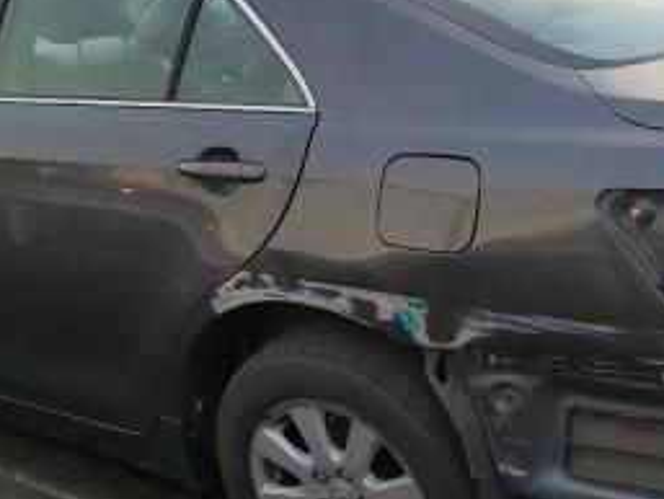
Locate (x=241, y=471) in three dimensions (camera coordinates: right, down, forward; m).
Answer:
(-0.21, 0.53, 3.16)

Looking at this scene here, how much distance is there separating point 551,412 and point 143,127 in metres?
1.22

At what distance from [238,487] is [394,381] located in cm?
61

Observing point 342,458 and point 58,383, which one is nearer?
point 342,458

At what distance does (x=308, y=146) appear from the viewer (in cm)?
286

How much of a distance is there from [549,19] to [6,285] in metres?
1.59

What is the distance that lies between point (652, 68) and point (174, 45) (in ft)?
3.81

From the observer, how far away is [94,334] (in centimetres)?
337

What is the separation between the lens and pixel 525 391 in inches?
103

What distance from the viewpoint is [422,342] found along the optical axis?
2.69 meters

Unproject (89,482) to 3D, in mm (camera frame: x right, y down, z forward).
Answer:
(-720, 691, 3970)

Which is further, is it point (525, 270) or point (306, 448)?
point (306, 448)

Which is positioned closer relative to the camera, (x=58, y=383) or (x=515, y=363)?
(x=515, y=363)

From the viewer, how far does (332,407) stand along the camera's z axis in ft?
9.54

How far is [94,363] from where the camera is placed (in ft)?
11.2

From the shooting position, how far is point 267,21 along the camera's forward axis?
302 centimetres

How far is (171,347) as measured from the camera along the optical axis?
3.20 metres

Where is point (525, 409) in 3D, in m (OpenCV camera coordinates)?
(0.38, 0.32, 2.61)

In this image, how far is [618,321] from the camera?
8.01 ft

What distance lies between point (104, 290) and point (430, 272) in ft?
3.25

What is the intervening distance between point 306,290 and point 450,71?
1.84ft
